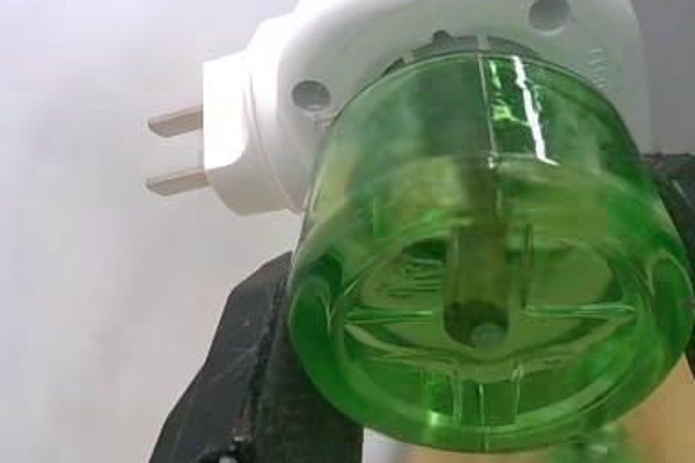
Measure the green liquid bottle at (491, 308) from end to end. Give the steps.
True size: about 4.5 cm
Endpoints: (491, 53), (491, 451)
Size in the image = 451 - 53 = 398 px
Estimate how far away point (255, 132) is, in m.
0.109
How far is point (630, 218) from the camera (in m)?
0.068
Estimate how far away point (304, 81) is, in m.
0.098
